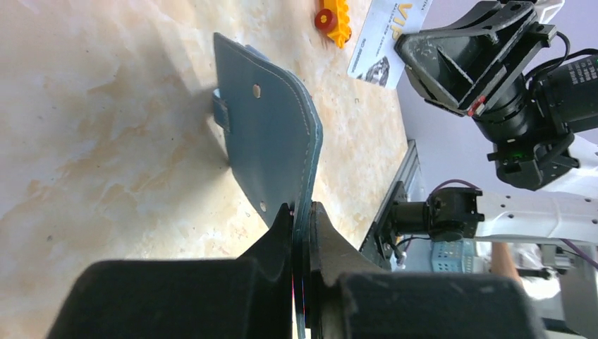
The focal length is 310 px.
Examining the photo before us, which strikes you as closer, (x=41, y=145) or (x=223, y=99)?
(x=41, y=145)

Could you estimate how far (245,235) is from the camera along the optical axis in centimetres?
26.1

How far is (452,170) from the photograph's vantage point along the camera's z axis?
0.827 meters

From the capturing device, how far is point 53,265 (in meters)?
0.147

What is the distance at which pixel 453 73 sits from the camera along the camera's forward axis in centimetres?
26.2

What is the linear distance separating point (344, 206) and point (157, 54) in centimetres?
30.6

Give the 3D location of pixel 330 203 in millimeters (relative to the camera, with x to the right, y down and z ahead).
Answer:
(34, 44, 397)

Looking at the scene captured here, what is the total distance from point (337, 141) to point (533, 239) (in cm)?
35.3

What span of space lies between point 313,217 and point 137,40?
165 mm

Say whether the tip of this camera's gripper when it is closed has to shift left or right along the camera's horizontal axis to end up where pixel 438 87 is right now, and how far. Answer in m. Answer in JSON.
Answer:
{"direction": "right", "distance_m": 0.114}

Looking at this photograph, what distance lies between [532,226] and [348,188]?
0.290 metres

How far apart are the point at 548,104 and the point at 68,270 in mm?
403

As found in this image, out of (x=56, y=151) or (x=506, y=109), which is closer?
(x=56, y=151)

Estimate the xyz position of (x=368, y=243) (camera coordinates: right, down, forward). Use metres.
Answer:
(0.104, 0.119, 0.493)

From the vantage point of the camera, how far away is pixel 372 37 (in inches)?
9.05

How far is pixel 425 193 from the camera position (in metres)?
0.891

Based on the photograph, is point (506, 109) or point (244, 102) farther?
point (506, 109)

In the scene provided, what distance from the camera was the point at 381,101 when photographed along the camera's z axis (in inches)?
24.45

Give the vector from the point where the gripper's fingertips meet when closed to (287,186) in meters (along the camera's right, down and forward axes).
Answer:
(-0.008, -0.012, -0.006)

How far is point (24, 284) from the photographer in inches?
5.43

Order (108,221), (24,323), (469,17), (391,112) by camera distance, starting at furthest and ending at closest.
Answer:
(391,112) → (469,17) → (108,221) → (24,323)

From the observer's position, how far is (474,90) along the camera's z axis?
26.1 cm

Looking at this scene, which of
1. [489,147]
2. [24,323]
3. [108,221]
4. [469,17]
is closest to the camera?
[24,323]

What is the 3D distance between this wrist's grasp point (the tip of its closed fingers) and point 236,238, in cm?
12.3

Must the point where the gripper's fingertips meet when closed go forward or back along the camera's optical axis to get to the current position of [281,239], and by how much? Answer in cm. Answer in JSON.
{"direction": "back", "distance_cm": 5.2}

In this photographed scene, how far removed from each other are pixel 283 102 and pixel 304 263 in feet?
0.228

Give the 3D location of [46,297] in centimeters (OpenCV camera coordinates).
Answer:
(-12.3, 6.1, 14.4)
